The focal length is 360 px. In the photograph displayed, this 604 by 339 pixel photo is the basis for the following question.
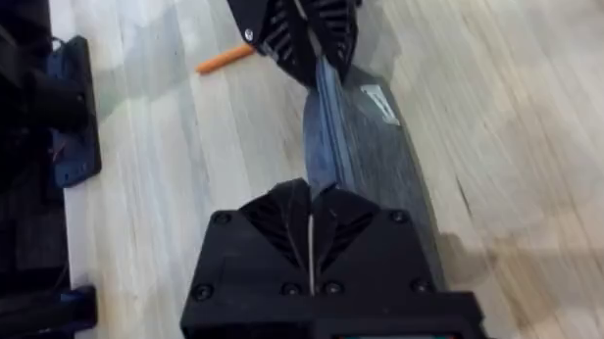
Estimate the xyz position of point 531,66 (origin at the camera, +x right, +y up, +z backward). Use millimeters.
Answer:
(177, 80, -271)

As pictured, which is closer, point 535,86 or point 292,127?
point 535,86

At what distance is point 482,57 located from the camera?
0.940ft

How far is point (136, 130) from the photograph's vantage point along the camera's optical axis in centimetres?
43.2

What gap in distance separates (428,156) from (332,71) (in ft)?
0.364

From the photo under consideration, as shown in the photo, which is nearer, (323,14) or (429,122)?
(323,14)

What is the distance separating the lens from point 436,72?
299 millimetres

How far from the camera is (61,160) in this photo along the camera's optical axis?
0.464m

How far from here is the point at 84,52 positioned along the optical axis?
485 millimetres

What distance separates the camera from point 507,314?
0.255 metres

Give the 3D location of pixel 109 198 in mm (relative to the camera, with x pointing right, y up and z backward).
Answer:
(-230, -35, -433)

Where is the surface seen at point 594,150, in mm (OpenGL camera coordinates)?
(206, 13, -248)

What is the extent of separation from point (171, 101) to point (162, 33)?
0.304ft

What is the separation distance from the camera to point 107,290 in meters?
0.412

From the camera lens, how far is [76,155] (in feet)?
1.486

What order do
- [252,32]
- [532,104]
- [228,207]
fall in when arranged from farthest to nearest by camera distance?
[228,207], [532,104], [252,32]

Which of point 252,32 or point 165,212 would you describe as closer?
point 252,32

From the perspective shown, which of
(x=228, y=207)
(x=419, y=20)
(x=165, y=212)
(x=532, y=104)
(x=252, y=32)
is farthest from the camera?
(x=165, y=212)

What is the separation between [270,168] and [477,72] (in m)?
0.200

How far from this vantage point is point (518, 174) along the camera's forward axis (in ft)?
0.868

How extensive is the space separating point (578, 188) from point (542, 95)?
2.86 inches

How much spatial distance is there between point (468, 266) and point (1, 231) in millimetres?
2299

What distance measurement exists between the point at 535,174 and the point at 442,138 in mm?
71
